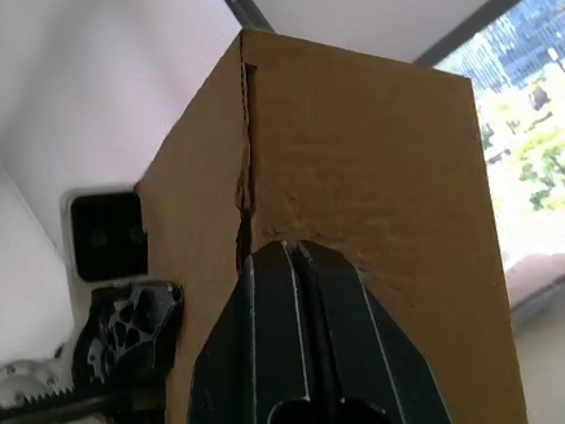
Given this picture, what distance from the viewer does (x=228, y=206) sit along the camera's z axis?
119 millimetres

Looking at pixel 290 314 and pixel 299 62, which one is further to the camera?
pixel 299 62

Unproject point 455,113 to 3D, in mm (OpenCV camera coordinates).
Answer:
(45, -26, 135)

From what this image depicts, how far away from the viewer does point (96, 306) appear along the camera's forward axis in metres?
0.200

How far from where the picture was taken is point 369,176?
118mm

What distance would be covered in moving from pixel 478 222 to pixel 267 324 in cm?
8.0

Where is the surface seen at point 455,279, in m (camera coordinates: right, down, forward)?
(0.041, 0.016, 0.122)

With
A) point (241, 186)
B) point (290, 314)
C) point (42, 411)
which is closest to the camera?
point (290, 314)

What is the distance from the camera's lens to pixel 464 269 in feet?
0.406

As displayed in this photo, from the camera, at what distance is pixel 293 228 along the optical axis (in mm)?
110

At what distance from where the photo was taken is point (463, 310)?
0.400 feet

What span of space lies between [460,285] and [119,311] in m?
0.122

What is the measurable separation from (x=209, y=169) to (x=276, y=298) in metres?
0.064

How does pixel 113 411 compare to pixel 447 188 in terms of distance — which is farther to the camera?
pixel 113 411

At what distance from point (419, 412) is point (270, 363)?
19 mm

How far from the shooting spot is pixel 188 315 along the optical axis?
0.146m

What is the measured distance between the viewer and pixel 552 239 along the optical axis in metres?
0.593

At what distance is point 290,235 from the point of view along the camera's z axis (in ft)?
0.362

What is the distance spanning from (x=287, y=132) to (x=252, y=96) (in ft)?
0.036

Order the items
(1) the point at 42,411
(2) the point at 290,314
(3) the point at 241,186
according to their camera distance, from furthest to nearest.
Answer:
1. (1) the point at 42,411
2. (3) the point at 241,186
3. (2) the point at 290,314

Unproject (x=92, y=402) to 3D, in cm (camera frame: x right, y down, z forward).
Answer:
(-6.7, 6.7, 17.4)

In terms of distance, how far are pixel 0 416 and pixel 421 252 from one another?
15.8cm

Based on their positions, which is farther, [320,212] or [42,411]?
[42,411]
